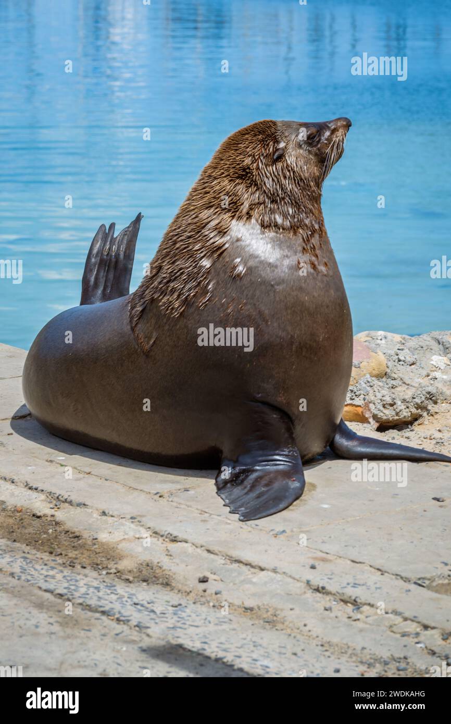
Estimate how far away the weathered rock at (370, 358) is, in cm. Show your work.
Edge pixels: (354, 338), (354, 384)
Physical size ≈ 32.6 cm
Size in the image = 384 − 338 = 46 px
Focal length ≈ 950 px
Depth = focal length × physical size ÷ size in the image = 950 × 32.6 ÷ 46 = 673.3 cm
